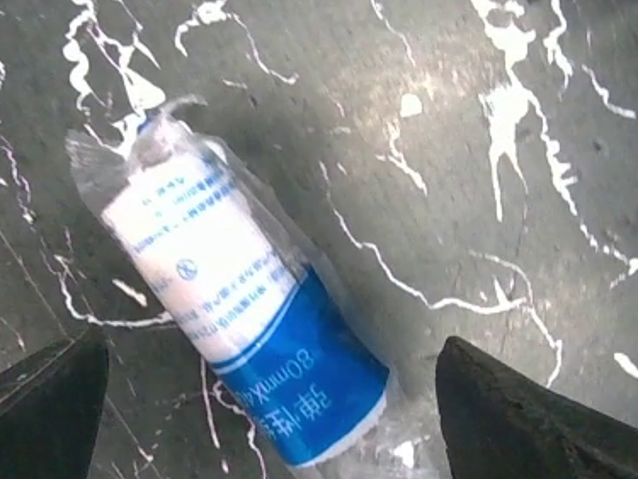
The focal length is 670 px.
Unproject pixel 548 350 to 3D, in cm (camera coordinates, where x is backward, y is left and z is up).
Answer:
(-19.0, -6.4, -3.1)

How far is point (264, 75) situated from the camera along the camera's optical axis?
0.582 feet

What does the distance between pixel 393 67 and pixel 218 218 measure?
64 millimetres

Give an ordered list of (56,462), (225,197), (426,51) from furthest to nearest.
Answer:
1. (426,51)
2. (225,197)
3. (56,462)

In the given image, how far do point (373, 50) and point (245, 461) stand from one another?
0.119 metres

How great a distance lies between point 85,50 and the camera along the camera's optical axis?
174 mm

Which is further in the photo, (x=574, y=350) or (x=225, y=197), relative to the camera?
(x=574, y=350)

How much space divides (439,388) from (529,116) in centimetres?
8.1

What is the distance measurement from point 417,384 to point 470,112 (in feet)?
0.249

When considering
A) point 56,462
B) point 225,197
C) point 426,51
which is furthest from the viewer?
point 426,51

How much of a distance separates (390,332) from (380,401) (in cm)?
2.4

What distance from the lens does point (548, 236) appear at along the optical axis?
18.7cm

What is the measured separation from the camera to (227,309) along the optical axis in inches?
6.17

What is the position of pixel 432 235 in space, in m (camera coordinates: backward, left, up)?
(-0.185, -0.031, 0.001)

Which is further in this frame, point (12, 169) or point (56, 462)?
point (12, 169)

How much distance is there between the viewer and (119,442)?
0.610ft

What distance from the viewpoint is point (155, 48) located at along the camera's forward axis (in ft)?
0.574

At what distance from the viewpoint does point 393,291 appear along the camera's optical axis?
0.186 m

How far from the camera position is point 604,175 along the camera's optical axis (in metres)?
0.186

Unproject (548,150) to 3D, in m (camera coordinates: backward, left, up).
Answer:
(-0.184, -0.061, 0.024)

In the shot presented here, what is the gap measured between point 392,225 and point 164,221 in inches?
2.48

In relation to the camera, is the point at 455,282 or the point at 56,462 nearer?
the point at 56,462

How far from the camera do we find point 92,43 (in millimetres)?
174
